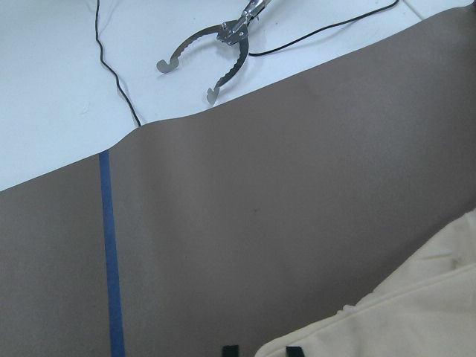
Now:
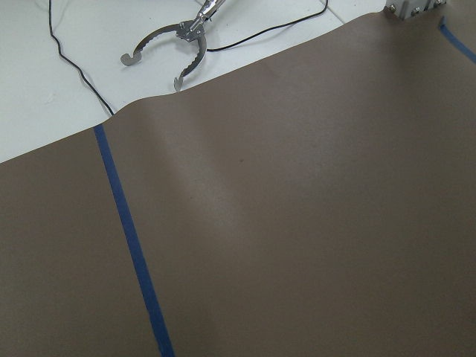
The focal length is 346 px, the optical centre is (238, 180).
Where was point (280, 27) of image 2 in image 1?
[338, 25]
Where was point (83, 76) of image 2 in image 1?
[118, 85]
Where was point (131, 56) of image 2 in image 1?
[167, 62]
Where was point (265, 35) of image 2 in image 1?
[319, 35]
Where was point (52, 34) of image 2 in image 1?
[97, 38]
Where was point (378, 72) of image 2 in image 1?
[457, 93]
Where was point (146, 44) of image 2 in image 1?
[184, 49]
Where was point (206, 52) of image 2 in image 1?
[248, 57]
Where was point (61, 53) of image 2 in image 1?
[102, 59]
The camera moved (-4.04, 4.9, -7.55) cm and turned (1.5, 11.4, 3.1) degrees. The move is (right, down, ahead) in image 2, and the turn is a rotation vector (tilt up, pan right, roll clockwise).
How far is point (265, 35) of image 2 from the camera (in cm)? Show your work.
Same point in image 1: (319, 35)
Lens distortion: small
With the camera's turn undone = (319, 35) rotated by (-1.5, -11.4, -3.1) degrees = (241, 47)
Shift in x = 241 - 265 = -24 px
Pixels from centre = 241 - 238 = 3 px
Depth = (focal length · move right - pixels from centre · move ahead) / shift = (346 · (-4.04) - 3 · (-7.55)) / (-24) = (-1397.84 - (-22.65)) / (-24) = -1375.19 / (-24) = 57.3 cm
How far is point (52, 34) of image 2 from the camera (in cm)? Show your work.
Same point in image 1: (97, 38)
Lens distortion: small
With the camera's turn undone = (97, 38) rotated by (-1.5, -11.4, -3.1) degrees = (2, 44)
Shift in x = 2 - 52 = -50 px
Pixels from centre = 2 - 238 = -236 px
Depth = (focal length · move right - pixels from centre · move ahead) / shift = (346 · (-4.04) - (-236) · (-7.55)) / (-50) = (-1397.84 - 1781.8) / (-50) = -3179.64 / (-50) = 63.6 cm
